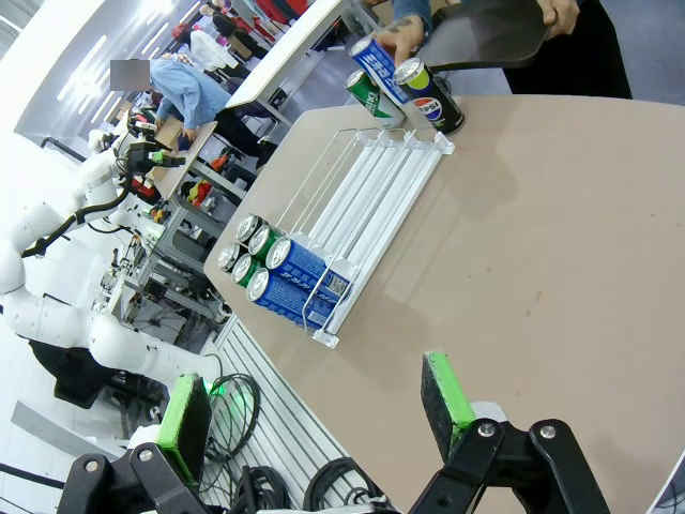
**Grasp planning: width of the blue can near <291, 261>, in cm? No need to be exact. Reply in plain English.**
About 5 centimeters across.

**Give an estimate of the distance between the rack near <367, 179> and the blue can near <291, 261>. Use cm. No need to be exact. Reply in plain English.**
roughly 28 centimeters

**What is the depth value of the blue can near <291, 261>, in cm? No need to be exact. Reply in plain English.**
Estimated at 53 centimeters.

